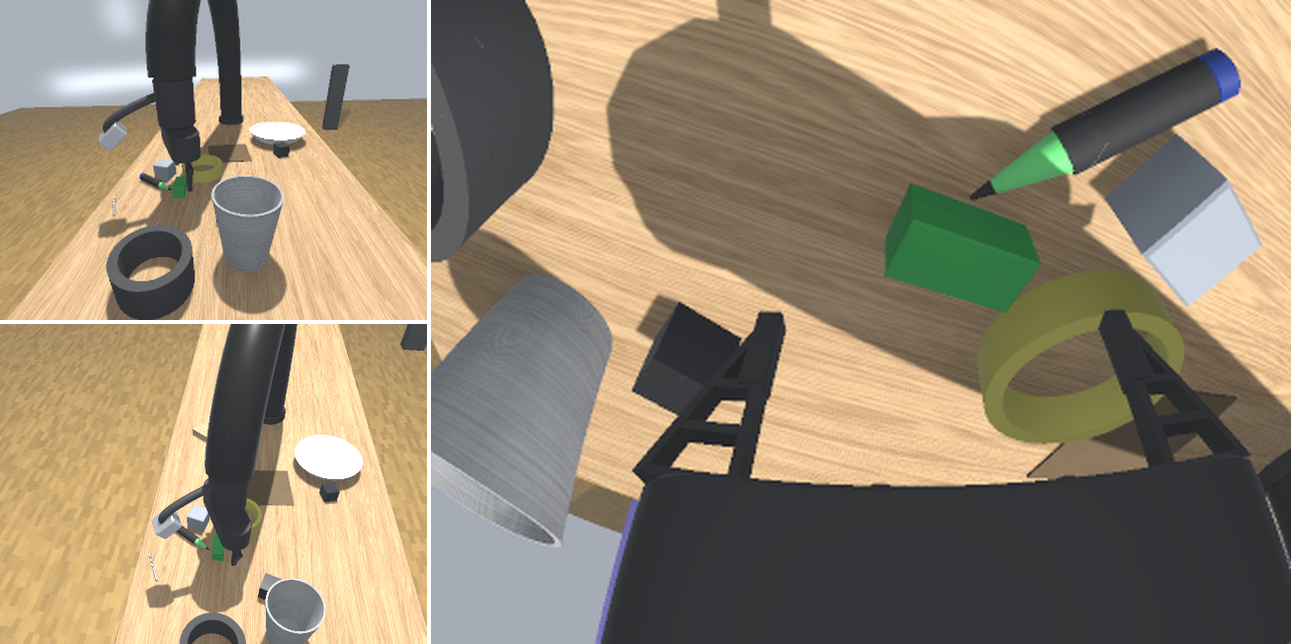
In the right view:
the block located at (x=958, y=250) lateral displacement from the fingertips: right by 3 millimetres
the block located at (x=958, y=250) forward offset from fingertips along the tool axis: 14 millimetres
